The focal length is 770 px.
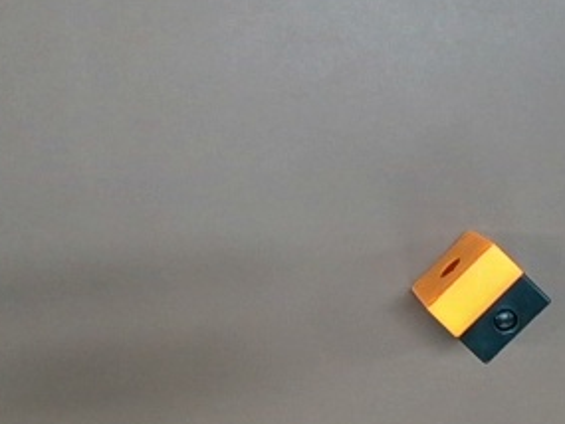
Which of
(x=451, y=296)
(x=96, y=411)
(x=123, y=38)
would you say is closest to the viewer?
(x=451, y=296)

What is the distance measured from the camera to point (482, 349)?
587 mm

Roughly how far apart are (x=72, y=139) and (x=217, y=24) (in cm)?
15.3

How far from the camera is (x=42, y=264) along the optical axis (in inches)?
25.43

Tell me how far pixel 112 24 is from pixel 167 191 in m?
0.143

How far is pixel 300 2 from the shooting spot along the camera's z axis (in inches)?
24.39

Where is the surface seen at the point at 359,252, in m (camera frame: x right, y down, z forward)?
(0.064, 0.034, 0.648)

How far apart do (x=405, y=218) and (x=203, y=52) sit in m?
0.216

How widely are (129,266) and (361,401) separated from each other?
23.1cm

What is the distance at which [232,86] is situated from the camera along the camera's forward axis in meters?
0.628

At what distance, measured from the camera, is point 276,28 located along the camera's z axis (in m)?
0.622

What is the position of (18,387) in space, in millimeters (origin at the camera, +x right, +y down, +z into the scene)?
(-229, 152, 660)

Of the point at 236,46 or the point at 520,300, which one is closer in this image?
the point at 520,300

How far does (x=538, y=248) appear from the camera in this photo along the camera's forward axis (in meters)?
0.650

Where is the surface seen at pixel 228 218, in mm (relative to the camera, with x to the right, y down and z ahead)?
(-45, 6, 643)

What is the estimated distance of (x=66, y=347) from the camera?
2.152ft

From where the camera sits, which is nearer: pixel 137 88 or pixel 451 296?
pixel 451 296

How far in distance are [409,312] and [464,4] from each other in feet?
0.846

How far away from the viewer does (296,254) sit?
0.648 m

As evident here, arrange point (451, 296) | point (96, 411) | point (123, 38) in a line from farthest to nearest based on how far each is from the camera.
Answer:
1. point (96, 411)
2. point (123, 38)
3. point (451, 296)

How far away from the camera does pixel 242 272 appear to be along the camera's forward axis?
64.9 cm

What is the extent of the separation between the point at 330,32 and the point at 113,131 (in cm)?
19.5
